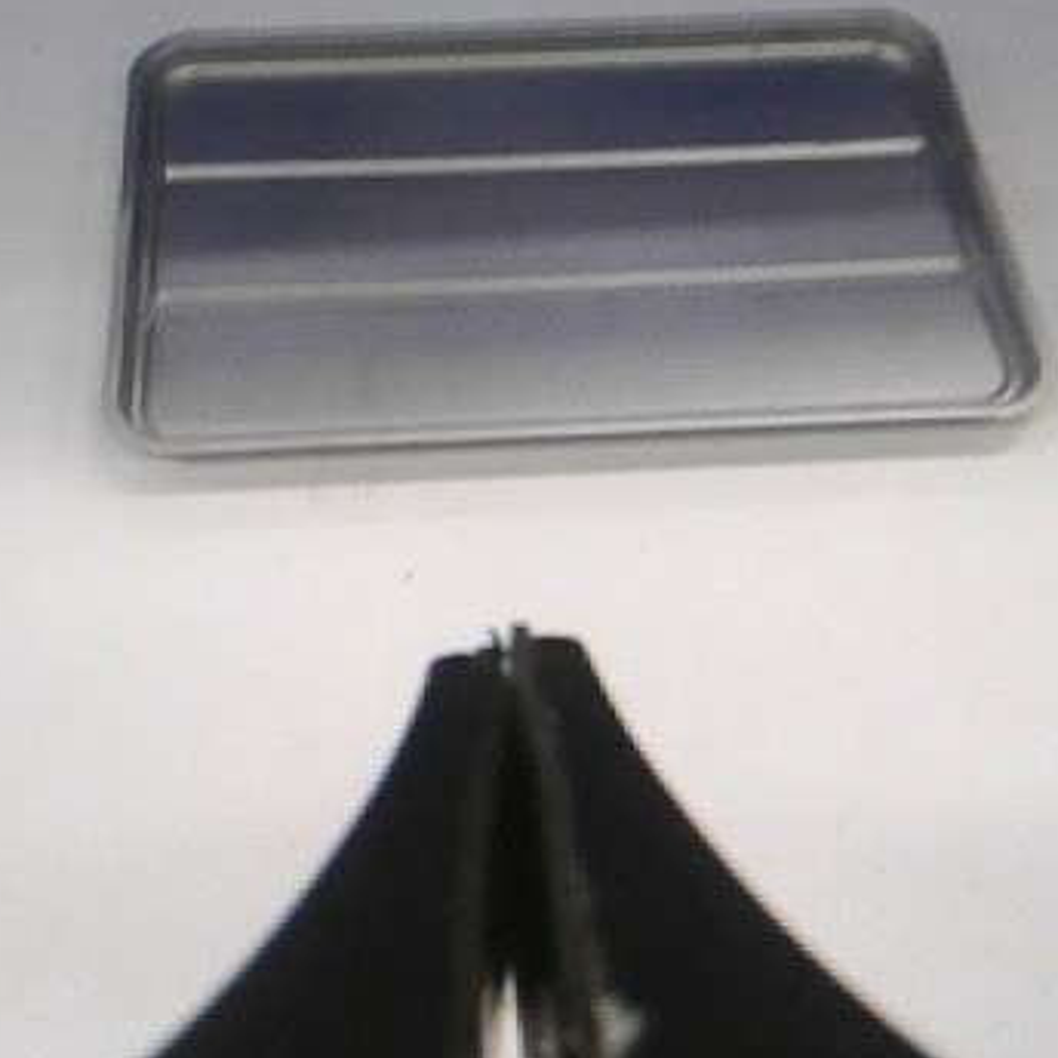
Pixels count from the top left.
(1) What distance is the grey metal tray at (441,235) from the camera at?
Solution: 40.9 centimeters, roughly.
